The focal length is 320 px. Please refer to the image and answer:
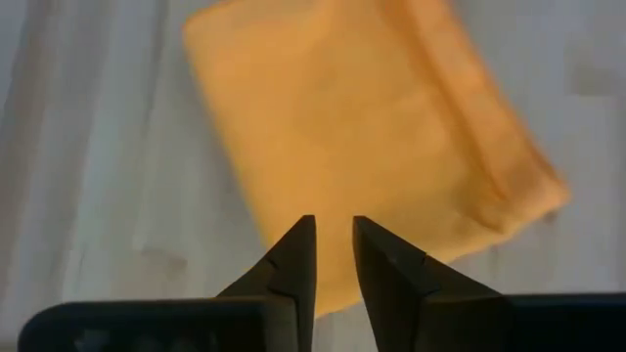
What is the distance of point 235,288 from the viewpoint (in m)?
0.06

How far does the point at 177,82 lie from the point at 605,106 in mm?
271

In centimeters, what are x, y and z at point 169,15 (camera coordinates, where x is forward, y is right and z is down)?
(23.3, -10.5, -11.8)

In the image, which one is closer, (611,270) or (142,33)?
(611,270)

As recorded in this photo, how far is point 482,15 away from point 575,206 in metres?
0.13

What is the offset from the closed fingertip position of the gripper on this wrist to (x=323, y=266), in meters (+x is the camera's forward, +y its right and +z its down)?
(0.081, -0.004, 0.036)

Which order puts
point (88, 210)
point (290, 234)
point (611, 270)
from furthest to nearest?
point (88, 210)
point (611, 270)
point (290, 234)

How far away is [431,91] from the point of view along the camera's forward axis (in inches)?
7.72

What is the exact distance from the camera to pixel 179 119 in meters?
0.22

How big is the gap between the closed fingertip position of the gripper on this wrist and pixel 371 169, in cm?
9.5

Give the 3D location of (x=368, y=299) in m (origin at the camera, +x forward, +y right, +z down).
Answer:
(0.091, 0.016, 0.035)

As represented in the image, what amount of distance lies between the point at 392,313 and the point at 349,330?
13.1cm

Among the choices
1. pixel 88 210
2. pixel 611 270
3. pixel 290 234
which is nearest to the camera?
pixel 290 234

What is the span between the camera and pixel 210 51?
199mm

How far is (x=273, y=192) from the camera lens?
0.20 meters

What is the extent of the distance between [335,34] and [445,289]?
18.6 cm

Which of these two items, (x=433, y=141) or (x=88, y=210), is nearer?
(x=433, y=141)

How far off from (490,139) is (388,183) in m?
0.07

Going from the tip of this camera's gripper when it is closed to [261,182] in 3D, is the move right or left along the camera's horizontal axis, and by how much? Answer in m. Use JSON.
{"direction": "left", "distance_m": 0.042}

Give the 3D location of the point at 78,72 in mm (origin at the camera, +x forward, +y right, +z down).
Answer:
(238, -176, -77)

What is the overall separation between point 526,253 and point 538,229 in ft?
0.05

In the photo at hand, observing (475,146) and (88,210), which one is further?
(88,210)

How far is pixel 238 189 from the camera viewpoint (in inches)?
8.25

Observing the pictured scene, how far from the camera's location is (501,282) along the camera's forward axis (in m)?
0.18

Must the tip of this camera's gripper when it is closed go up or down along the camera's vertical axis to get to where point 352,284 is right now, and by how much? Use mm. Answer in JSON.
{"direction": "down", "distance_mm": 45}

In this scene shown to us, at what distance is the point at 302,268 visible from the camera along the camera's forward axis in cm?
6.9

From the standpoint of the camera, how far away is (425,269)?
2.72 inches
